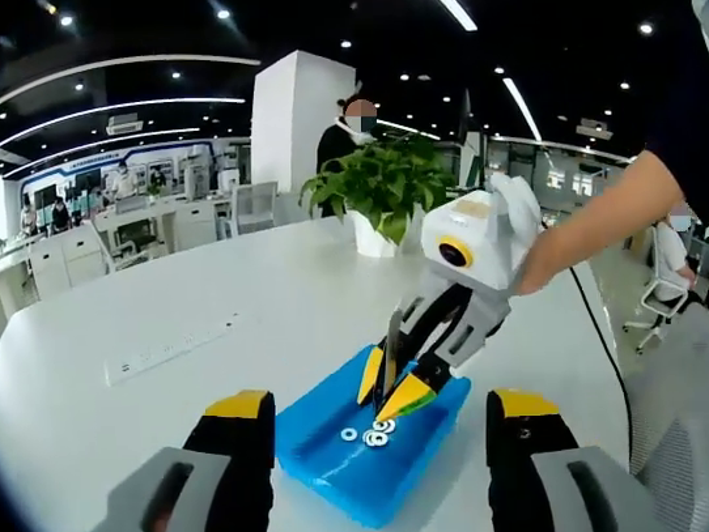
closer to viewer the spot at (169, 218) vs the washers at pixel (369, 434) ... The washers at pixel (369, 434)
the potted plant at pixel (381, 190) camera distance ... 24.9 inches
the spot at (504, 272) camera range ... 6.4 inches
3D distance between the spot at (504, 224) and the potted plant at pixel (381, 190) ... 19.6 inches
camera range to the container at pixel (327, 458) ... 8.2 inches
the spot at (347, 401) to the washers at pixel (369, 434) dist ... 1.8 inches
